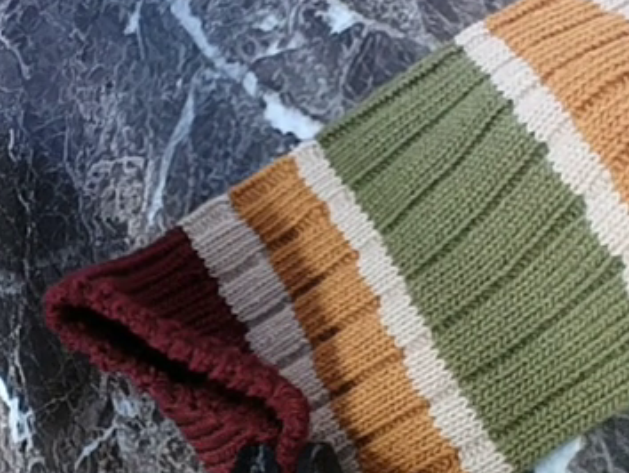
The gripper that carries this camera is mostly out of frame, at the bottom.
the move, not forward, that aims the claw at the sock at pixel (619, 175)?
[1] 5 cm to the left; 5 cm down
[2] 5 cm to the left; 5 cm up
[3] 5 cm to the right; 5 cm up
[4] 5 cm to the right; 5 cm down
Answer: 3
